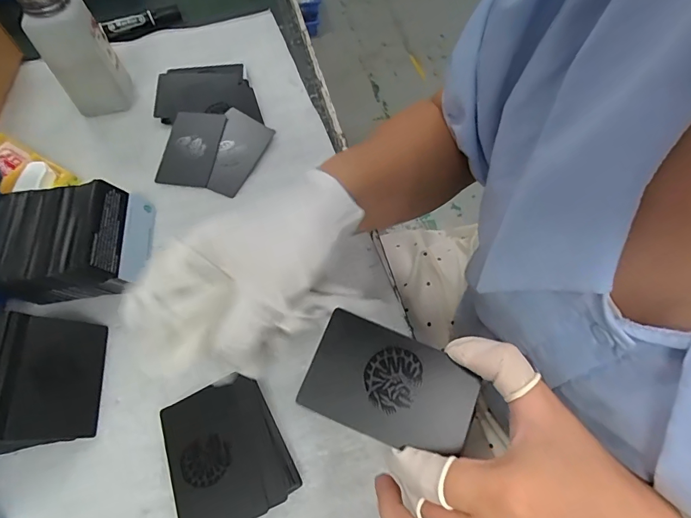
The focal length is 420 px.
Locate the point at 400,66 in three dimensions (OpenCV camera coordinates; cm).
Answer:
(21.3, -75.0, 163.9)

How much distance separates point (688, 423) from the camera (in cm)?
17.2

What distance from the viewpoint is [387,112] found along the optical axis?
1517 millimetres

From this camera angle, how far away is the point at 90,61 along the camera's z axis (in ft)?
1.339

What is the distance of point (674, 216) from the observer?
0.605ft

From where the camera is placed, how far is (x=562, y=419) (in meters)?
0.195

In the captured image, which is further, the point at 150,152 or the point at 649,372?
the point at 150,152

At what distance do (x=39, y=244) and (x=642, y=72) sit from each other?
1.312 ft

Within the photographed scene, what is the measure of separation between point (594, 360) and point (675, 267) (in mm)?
61

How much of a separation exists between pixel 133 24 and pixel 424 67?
1315 millimetres

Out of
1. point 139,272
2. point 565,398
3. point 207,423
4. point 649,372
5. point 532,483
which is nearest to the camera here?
point 532,483

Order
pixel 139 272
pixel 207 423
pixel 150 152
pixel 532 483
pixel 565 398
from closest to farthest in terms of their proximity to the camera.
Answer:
pixel 532 483 → pixel 565 398 → pixel 207 423 → pixel 139 272 → pixel 150 152

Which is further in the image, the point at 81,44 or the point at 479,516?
the point at 81,44

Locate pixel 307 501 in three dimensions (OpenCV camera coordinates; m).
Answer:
(-0.025, 0.159, 0.277)

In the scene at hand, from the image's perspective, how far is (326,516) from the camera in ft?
0.895

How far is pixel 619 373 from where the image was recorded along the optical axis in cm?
20.9

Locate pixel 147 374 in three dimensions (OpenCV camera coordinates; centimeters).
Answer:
(-15.0, 8.7, 31.8)

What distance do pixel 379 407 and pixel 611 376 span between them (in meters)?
0.118

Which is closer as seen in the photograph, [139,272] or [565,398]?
[565,398]

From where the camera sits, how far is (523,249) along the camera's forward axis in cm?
22.1

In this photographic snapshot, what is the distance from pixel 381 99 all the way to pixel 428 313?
4.156 feet

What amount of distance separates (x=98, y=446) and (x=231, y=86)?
0.358 m

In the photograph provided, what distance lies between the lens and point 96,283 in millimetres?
335
